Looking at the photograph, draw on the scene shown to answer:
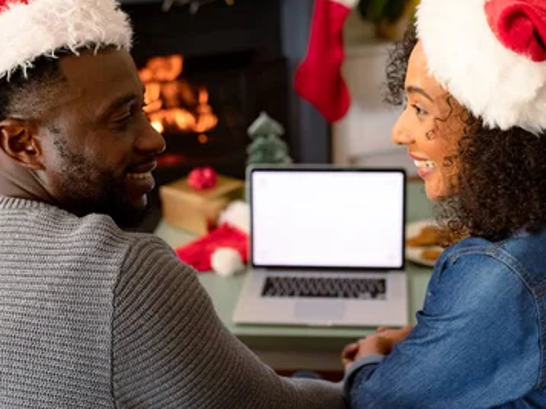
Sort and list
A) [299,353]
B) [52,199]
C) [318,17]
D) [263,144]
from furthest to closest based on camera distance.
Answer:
[318,17], [263,144], [299,353], [52,199]

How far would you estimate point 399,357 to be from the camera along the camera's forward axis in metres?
1.15

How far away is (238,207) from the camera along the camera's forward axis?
6.85ft

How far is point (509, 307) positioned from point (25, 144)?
69 centimetres

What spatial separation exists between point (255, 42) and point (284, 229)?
202 centimetres

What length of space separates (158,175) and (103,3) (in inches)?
101

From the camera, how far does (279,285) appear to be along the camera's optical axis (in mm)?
1809

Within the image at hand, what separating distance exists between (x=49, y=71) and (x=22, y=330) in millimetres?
351

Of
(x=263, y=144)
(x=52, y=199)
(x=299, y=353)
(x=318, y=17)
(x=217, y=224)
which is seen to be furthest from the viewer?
(x=318, y=17)

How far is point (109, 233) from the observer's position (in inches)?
39.1

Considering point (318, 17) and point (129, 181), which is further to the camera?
point (318, 17)

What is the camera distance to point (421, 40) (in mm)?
1158

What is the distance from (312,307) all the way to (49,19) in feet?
2.87

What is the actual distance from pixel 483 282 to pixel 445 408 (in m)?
0.20

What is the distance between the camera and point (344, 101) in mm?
3685

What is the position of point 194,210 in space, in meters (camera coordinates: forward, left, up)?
(2.12, 0.21, -0.02)

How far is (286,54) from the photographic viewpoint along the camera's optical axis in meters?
3.76

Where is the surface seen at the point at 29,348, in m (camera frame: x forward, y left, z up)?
(0.97, 0.29, -0.18)

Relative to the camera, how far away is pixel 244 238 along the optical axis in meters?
1.99

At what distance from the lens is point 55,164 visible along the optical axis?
3.61ft

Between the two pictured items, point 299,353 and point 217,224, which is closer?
point 299,353

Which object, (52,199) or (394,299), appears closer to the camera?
(52,199)

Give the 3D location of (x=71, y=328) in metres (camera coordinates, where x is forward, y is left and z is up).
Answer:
(0.95, 0.24, -0.15)
